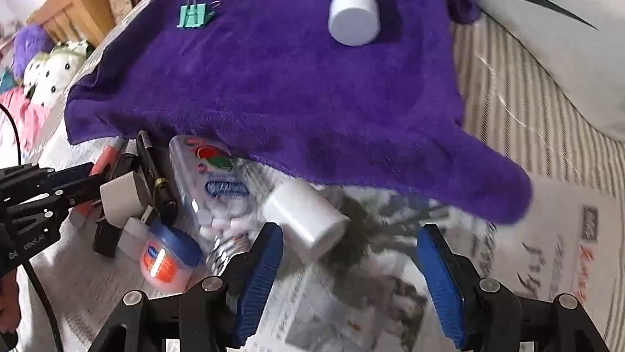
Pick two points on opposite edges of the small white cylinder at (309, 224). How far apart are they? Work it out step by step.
True size ≈ 3.8 cm
Edges: (273, 188), (332, 247)
Apparent size = √((332 − 273)² + (247 − 188)²) = 83 px
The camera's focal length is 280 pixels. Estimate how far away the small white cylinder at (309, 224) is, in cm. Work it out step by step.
Depth = focal length × true size / apparent size = 280 × 3.8 / 83 = 12.8 cm
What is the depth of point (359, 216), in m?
0.143
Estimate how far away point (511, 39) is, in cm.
20.6
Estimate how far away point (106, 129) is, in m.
0.182
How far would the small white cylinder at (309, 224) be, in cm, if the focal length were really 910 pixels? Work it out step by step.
Depth = focal length × true size / apparent size = 910 × 3.8 / 83 = 41.7 cm
